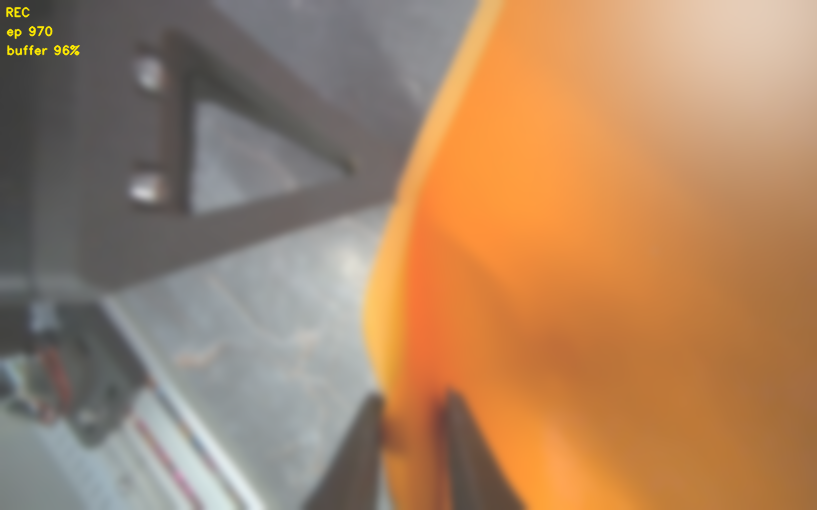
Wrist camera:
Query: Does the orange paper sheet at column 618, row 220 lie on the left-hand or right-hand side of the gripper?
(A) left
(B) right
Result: B
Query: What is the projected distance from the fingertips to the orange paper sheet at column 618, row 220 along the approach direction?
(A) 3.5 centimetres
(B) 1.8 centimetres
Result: A
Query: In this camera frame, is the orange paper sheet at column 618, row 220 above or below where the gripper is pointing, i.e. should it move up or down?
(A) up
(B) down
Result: A
